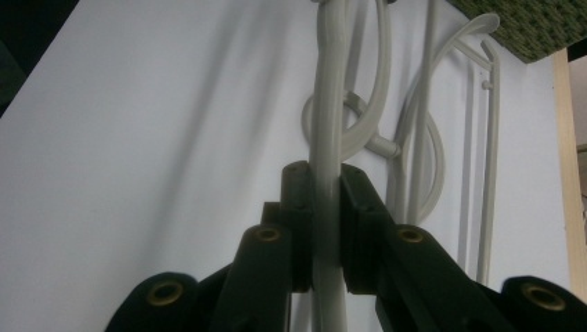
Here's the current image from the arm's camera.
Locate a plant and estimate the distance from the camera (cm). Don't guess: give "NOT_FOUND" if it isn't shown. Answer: NOT_FOUND
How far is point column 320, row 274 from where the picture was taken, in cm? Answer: 9.2 centimeters.
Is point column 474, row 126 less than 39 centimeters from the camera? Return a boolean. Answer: True
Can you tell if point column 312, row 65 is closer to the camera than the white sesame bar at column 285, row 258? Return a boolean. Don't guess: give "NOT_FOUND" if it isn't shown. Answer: NOT_FOUND
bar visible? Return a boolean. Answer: True
